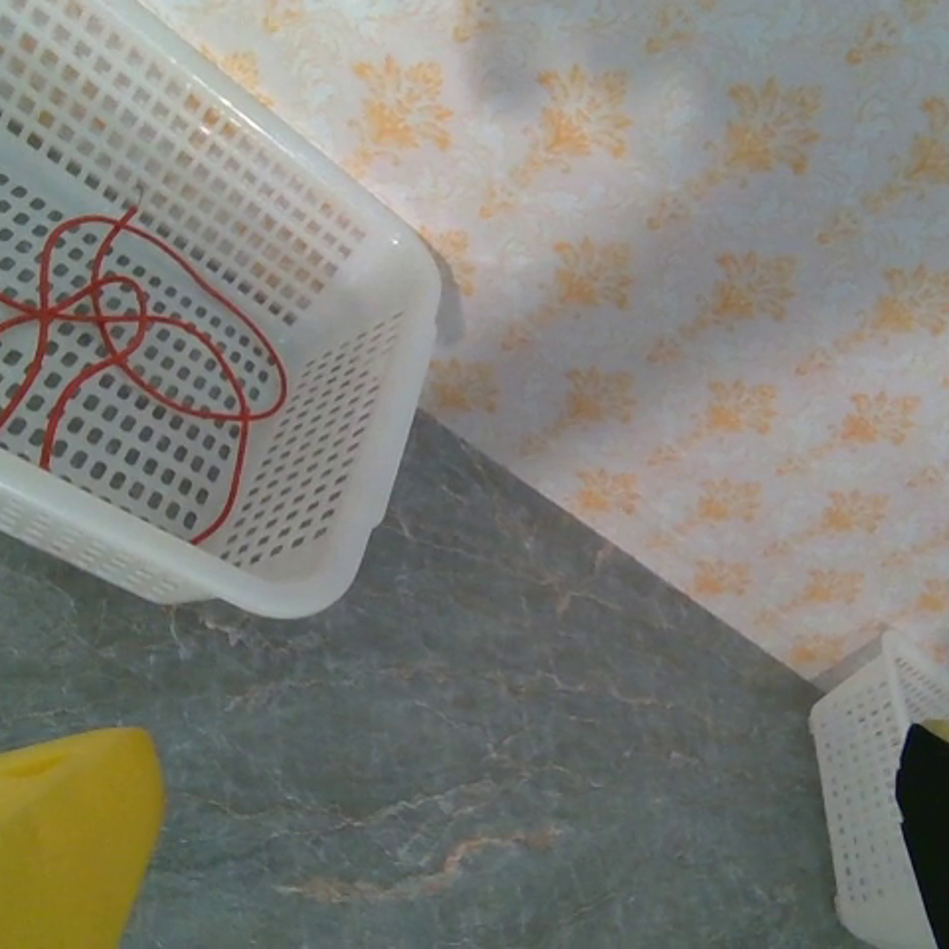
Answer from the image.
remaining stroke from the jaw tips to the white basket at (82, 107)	37.1 cm
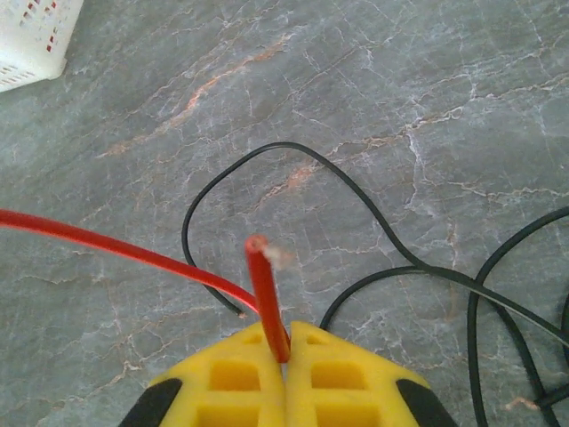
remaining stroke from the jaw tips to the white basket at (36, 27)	29.0 cm
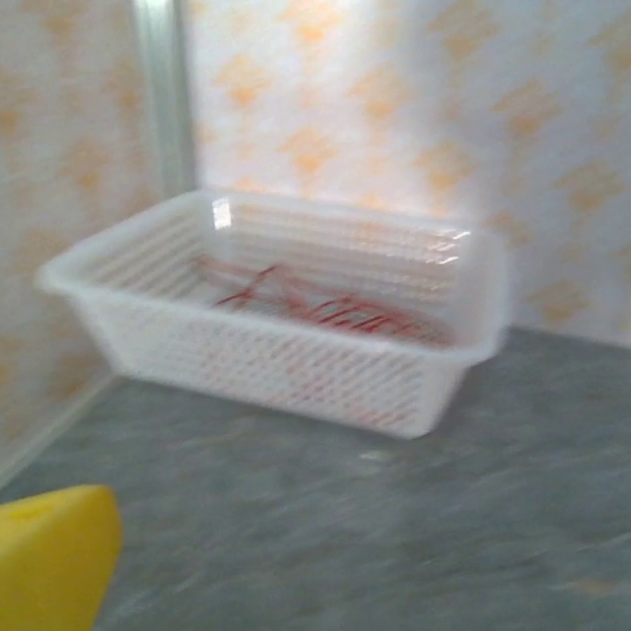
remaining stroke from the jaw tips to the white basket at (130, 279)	37.1 cm
